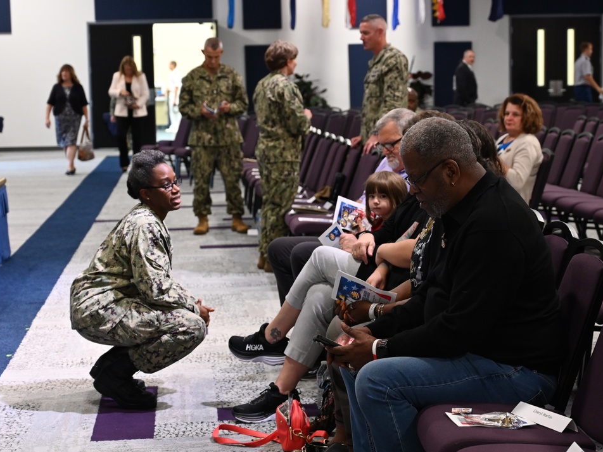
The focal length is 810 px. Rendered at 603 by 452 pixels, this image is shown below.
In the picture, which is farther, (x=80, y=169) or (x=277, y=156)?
(x=80, y=169)

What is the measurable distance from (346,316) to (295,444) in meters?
0.51

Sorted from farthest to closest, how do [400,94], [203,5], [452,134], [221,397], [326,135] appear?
[203,5], [326,135], [400,94], [221,397], [452,134]

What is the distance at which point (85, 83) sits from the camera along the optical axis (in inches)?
714

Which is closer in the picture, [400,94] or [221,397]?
[221,397]

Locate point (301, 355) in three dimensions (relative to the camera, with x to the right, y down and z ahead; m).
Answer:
(0.00, 0.50, 3.13)

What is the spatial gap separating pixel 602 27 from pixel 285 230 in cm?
1494

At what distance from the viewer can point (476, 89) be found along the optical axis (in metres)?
16.6

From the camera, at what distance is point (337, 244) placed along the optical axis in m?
3.77

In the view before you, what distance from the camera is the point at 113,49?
58.9 ft

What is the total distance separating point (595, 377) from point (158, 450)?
63.4 inches

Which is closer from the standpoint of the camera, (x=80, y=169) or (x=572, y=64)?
(x=80, y=169)

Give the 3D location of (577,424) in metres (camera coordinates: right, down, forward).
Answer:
(0.71, 0.51, 2.09)

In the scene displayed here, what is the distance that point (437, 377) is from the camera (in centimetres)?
214

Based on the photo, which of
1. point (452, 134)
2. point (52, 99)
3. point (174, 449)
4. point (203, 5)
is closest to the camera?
point (452, 134)

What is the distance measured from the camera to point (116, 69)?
59.4 ft

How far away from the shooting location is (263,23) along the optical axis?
1801cm

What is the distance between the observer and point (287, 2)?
17.9m

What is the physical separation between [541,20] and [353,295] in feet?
55.9

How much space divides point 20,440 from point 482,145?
201 cm

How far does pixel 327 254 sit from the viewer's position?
3261mm

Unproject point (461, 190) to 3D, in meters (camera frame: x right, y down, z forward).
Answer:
(0.43, -0.10, 2.18)

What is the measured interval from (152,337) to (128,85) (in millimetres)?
10361
